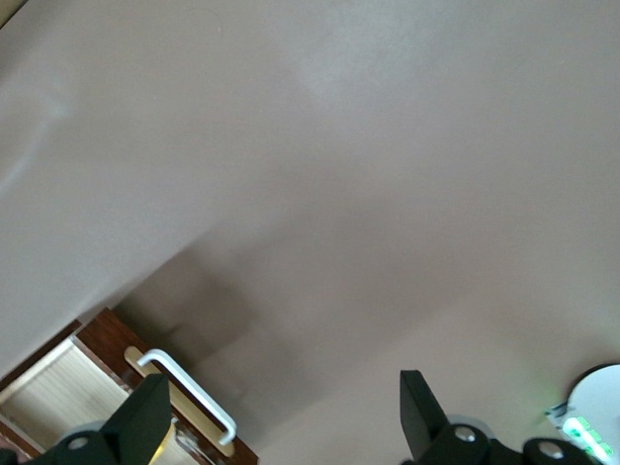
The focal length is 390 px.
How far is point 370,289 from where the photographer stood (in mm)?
624

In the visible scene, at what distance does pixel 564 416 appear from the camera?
0.662 metres

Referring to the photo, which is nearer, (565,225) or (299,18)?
(299,18)

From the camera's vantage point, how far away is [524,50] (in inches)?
20.25

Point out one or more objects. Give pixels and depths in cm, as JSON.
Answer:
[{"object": "drawer", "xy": [41, 397], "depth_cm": 55.4}, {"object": "handle", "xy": [190, 387], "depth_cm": 51.2}]

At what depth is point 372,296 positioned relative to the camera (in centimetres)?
62.7

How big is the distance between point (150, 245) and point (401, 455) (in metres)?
0.588

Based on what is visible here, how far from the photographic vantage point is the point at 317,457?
72.8 centimetres

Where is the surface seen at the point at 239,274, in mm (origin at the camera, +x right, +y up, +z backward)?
(-113, -67, -625)

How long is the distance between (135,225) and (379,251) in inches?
15.04

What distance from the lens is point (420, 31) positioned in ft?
1.686

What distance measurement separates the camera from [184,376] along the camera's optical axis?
51.4 cm

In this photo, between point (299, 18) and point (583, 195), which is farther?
point (583, 195)

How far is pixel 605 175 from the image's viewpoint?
0.556 m

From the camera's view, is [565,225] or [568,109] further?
[565,225]

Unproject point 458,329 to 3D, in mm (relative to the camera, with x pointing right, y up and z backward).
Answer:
(244, -159, -638)

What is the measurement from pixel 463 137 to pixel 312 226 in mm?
252

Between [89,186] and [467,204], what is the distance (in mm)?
570
